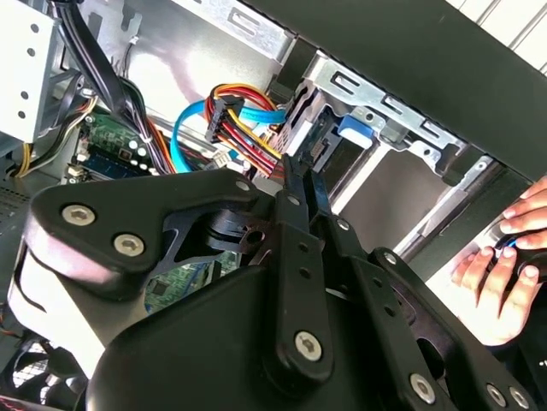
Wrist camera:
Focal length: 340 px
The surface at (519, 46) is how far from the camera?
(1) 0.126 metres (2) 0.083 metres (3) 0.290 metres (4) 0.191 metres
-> (3) 0.290 metres
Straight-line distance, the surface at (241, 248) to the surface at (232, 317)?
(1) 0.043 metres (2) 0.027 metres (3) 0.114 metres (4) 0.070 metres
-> (1) 0.043 metres
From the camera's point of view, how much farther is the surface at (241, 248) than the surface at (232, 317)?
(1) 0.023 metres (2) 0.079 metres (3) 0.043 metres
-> (3) 0.043 metres
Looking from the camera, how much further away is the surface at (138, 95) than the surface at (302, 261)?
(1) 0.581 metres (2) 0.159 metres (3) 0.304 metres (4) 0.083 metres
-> (2) 0.159 metres
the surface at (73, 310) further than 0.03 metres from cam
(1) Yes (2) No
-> (1) Yes
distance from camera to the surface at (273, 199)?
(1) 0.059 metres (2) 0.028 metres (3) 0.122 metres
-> (3) 0.122 metres
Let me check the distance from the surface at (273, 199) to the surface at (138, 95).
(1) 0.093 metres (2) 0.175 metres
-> (2) 0.175 metres
